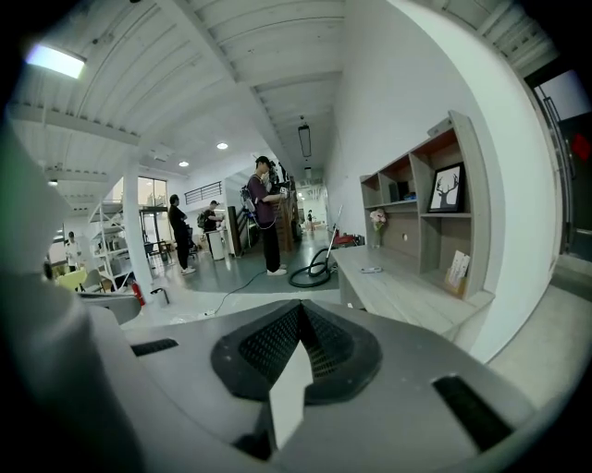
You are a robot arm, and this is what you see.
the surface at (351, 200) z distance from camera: 200.8 centimetres
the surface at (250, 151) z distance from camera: 338.8 centimetres
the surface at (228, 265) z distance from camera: 270.8 centimetres
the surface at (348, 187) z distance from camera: 205.8 centimetres
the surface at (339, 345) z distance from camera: 6.4 centimetres
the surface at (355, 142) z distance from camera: 139.4 centimetres
